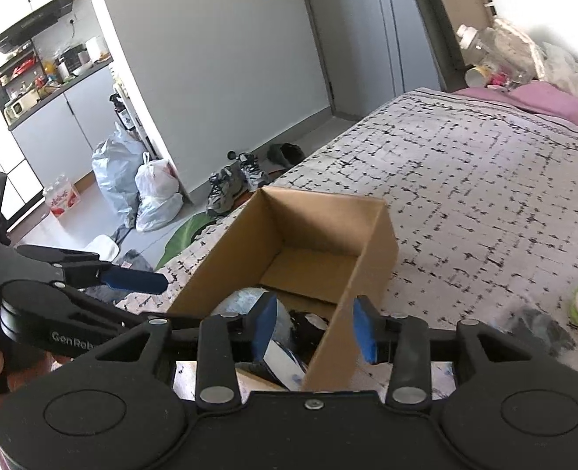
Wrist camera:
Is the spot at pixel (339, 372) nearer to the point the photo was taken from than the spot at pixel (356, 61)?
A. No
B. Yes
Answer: B. Yes
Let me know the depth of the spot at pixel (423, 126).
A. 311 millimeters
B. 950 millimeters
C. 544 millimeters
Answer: C. 544 millimeters
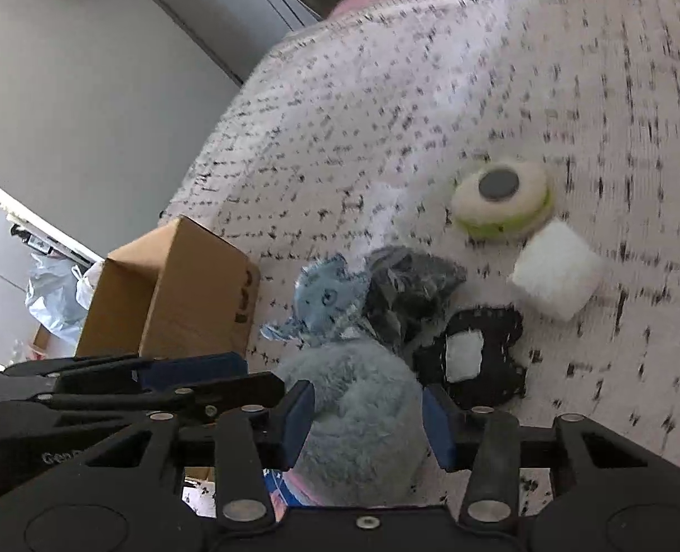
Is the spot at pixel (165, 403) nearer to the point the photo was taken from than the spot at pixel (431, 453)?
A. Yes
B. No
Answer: A. Yes
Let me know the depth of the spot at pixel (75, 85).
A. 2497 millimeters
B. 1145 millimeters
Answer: B. 1145 millimeters
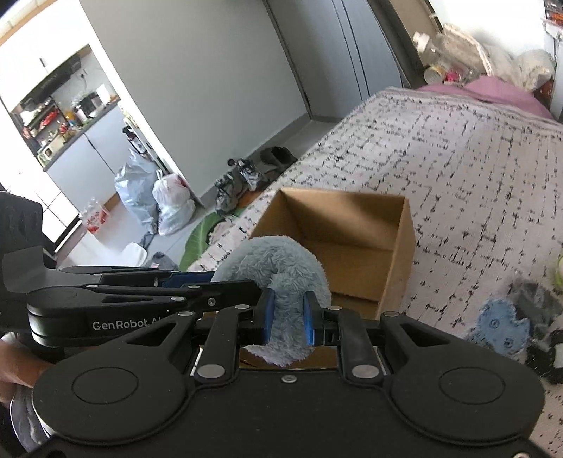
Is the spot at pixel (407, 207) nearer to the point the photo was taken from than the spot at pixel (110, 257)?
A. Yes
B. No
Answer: A. Yes
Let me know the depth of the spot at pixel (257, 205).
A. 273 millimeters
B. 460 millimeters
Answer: B. 460 millimeters
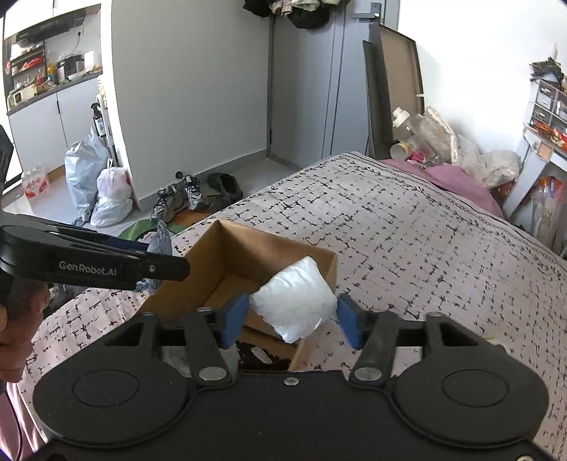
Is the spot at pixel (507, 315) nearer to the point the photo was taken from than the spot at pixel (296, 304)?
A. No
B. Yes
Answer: A. No
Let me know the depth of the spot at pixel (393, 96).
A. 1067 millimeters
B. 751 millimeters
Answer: B. 751 millimeters
